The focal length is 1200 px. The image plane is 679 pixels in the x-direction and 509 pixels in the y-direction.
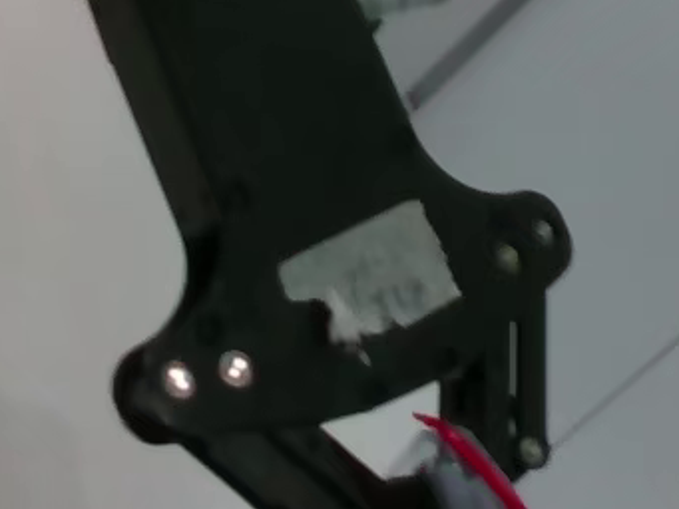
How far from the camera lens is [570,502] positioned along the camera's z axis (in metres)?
0.717

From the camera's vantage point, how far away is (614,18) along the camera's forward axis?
3.110 feet

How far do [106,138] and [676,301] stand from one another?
1.164 feet

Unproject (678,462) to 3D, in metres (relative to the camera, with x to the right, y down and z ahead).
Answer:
(0.185, 0.114, 0.672)

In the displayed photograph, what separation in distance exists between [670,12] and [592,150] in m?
0.123

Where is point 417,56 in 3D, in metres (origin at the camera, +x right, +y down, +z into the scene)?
(0.072, -0.183, 1.104)

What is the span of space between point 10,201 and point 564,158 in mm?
502

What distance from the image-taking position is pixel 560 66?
0.969 m

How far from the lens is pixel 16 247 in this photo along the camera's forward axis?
0.480m

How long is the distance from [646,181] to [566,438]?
0.188 m

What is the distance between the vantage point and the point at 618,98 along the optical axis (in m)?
0.887

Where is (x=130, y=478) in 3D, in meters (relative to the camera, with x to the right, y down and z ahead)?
(-0.074, 0.079, 0.431)

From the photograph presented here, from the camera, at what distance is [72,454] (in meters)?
0.416

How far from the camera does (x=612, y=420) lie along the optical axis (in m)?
0.726

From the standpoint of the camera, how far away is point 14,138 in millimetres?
543

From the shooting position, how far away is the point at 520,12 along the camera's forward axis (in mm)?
1063
